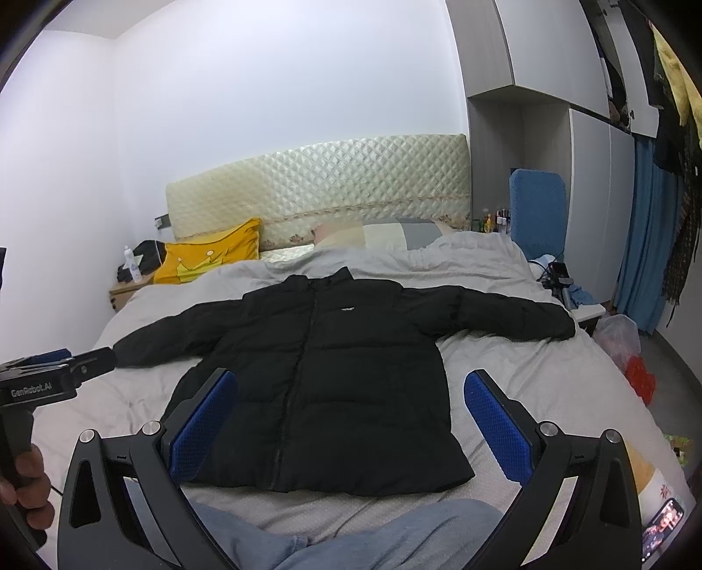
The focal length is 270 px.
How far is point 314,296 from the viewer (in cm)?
74.5

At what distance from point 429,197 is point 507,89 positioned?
2.300ft

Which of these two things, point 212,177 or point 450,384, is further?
point 212,177

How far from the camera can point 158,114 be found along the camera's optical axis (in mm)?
1033

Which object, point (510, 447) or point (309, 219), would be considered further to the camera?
point (309, 219)

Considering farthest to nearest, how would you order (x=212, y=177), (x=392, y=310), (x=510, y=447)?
(x=212, y=177) > (x=392, y=310) > (x=510, y=447)

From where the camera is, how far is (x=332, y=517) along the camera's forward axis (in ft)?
0.882

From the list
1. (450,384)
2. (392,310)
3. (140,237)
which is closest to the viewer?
(450,384)

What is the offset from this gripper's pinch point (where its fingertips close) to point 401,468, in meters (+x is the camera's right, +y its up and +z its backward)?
(0.063, -0.187, -0.154)

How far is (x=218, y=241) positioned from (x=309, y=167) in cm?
58.9

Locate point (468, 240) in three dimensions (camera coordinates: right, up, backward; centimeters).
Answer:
(45.9, 19.8, -96.9)

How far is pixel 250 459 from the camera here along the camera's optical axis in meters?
0.299

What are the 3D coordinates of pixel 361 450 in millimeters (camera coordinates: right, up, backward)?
(13, -210, -310)

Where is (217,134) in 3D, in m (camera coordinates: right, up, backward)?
(-0.730, 0.855, -1.156)

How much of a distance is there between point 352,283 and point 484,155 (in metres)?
1.084

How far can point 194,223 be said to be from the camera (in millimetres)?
1293

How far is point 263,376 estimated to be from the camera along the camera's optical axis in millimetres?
471

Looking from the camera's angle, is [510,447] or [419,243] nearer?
[510,447]

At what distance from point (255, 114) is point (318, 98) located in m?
0.339

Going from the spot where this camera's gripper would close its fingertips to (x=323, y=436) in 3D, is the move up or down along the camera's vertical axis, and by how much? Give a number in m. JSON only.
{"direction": "down", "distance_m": 0.164}

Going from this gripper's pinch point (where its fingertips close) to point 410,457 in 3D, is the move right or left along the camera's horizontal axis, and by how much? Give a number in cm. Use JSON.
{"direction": "right", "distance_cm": 7.5}

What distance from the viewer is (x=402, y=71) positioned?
1.035 m

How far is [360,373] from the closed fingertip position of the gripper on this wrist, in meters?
0.345

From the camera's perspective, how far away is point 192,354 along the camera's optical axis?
1.983ft

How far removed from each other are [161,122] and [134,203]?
0.564m

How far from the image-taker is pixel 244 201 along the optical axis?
1267 millimetres

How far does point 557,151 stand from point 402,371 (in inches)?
50.75
